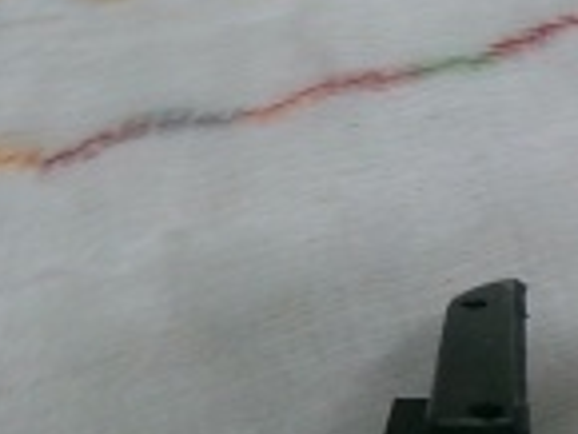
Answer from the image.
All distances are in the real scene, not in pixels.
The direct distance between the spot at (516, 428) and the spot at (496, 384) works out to 6 mm.
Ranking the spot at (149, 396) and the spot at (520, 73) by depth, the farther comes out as the spot at (520, 73).
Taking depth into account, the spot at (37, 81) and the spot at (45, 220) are 29 mm apart.
